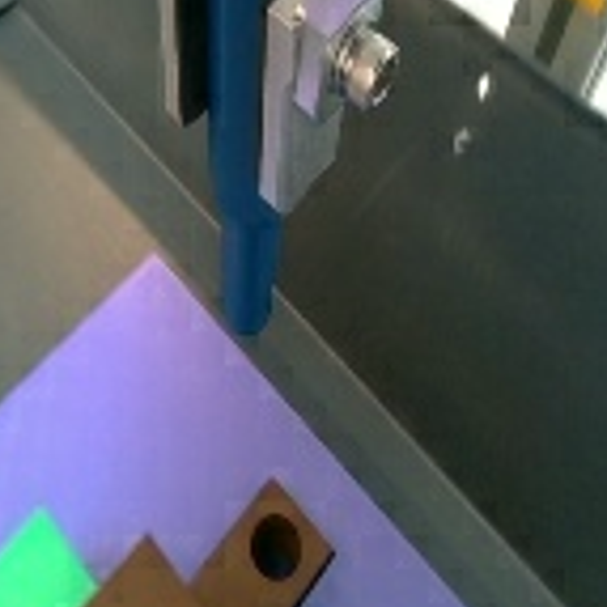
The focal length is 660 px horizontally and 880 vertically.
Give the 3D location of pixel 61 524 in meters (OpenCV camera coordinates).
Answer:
(-0.094, 0.065, 0.251)

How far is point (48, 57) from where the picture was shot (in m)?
0.43

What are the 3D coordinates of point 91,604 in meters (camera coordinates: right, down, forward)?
(-0.054, 0.058, 0.166)

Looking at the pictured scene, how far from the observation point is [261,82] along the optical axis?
5.11 inches

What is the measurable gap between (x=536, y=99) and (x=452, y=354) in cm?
9.8

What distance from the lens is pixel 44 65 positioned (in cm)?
43.1

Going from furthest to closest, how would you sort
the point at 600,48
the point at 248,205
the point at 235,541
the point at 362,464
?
the point at 362,464 > the point at 600,48 > the point at 235,541 > the point at 248,205

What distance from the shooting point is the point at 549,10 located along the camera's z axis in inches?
11.84

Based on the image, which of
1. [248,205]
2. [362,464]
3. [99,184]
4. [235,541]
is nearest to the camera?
[248,205]

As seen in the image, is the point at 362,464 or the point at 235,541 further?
the point at 362,464

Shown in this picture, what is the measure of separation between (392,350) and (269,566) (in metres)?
0.11

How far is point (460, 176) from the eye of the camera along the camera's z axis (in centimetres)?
29.1

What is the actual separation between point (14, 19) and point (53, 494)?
30.4 cm

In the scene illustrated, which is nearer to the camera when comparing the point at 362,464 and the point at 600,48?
the point at 600,48

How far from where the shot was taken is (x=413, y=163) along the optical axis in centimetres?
30.3

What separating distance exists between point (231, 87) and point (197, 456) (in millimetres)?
163

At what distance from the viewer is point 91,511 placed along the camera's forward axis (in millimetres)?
255

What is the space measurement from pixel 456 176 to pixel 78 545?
19.3 centimetres

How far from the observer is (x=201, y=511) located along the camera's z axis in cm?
26.2

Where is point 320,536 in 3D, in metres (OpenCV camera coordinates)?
(0.006, 0.066, 0.255)

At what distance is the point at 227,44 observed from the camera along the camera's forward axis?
0.13 m

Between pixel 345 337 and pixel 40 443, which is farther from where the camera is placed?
pixel 345 337

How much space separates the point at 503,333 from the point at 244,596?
0.14m
